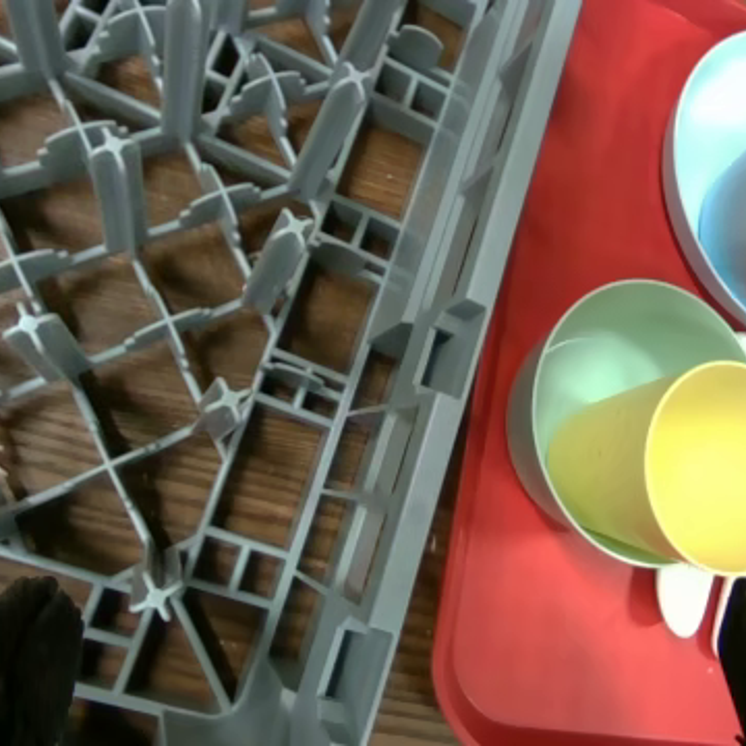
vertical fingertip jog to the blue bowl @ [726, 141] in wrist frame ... up by 2.5 centimetres
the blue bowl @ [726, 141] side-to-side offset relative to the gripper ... right by 18.1 centimetres
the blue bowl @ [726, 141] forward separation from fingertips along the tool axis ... 32.1 centimetres
